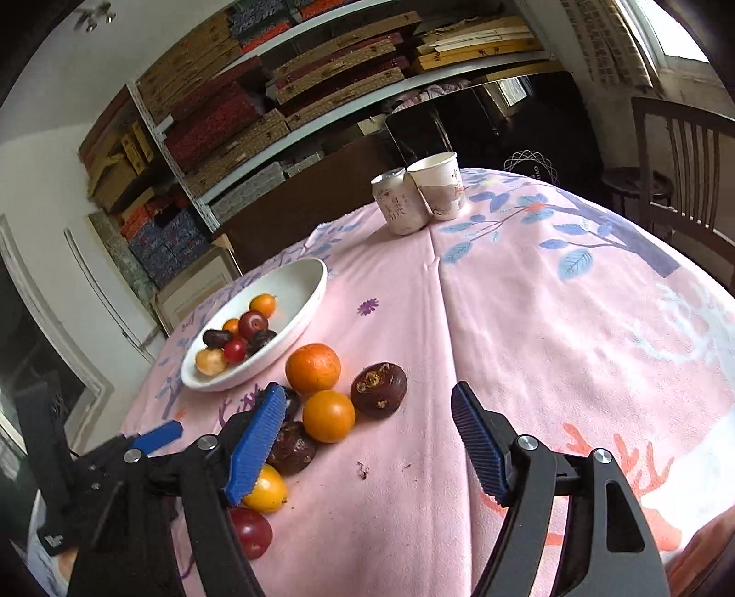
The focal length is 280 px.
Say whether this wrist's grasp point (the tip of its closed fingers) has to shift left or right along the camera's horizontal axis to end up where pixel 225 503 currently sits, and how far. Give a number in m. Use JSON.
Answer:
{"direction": "left", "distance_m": 0.039}

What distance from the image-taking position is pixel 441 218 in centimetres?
37.5

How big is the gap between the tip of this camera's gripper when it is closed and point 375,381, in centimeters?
6.2

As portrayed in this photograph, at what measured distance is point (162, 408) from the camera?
35.6 centimetres

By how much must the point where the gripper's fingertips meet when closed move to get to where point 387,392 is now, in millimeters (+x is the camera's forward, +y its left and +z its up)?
(51, -10, -15)

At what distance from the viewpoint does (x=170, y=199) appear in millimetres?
1313

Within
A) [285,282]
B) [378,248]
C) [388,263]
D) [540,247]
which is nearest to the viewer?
[540,247]

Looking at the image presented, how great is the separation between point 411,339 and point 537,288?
0.112 m

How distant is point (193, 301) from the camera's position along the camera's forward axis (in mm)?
1252

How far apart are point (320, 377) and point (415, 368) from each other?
7.2 cm

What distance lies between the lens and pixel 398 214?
38.2cm

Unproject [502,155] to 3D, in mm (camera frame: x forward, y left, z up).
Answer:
(933, -541, 644)

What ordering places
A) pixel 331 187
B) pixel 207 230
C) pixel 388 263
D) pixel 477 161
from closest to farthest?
1. pixel 388 263
2. pixel 477 161
3. pixel 331 187
4. pixel 207 230

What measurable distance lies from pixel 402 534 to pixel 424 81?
135.6cm

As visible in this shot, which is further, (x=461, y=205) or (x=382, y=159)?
(x=382, y=159)

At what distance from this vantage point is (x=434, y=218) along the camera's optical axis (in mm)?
399

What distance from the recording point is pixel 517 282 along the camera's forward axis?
212 mm

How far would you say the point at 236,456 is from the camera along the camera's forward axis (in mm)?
68

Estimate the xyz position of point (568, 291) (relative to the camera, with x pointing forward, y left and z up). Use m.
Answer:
(0.175, -0.150, 0.016)

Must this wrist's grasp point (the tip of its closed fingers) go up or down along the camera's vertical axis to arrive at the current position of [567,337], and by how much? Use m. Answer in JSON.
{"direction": "up", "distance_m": 0.020}

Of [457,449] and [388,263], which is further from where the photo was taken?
[388,263]

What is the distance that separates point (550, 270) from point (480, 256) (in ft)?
0.262

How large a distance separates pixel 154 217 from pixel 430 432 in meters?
1.739

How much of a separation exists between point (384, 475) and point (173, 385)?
43.0cm

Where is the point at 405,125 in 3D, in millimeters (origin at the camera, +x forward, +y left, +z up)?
(894, -137, 711)

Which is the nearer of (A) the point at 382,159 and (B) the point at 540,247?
(B) the point at 540,247

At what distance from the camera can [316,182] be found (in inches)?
42.70
